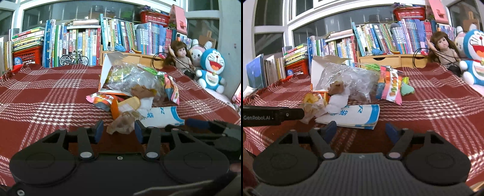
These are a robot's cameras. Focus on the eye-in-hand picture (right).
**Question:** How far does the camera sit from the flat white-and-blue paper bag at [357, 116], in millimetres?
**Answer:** Around 195 millimetres.

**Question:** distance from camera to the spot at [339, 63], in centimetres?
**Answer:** Around 28.1 centimetres.

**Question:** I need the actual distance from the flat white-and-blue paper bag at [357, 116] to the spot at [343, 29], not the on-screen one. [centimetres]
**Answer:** Around 92.4 centimetres.

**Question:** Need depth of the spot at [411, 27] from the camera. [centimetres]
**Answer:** Around 54.0 centimetres.

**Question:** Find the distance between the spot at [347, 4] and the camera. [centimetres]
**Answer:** Around 66.8 centimetres.

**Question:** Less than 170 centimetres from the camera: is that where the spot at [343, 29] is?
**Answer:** Yes.

